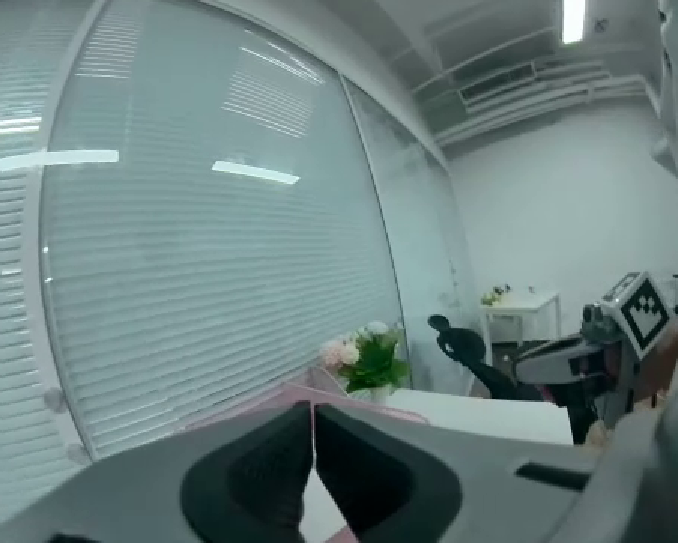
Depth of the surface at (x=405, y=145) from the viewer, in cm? It's 156.7 cm away.
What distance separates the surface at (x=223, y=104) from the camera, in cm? Roughly 48.2 cm from the viewpoint.
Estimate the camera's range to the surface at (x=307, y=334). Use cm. Somewhere near 55.9 cm.
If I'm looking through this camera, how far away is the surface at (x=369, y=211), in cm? Its depth is about 92.5 cm.
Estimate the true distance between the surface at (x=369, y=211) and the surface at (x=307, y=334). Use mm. 583 mm
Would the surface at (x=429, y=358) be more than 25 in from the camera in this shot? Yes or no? Yes
